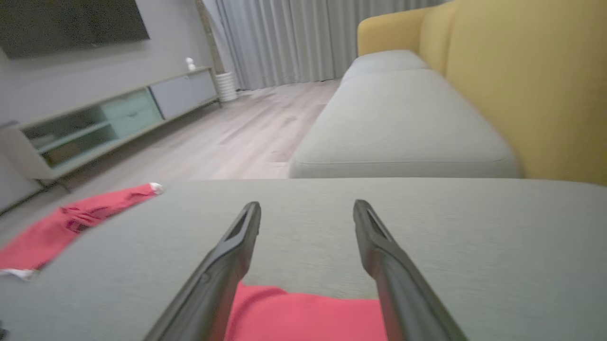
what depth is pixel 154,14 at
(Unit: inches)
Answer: ~95.3 inches
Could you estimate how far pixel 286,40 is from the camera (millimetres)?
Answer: ~3391 millimetres
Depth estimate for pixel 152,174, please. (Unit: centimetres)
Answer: ~163.0 centimetres
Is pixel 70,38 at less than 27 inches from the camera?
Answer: No
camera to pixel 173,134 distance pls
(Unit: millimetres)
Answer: ~2393 millimetres
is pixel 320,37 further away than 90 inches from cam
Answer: Yes
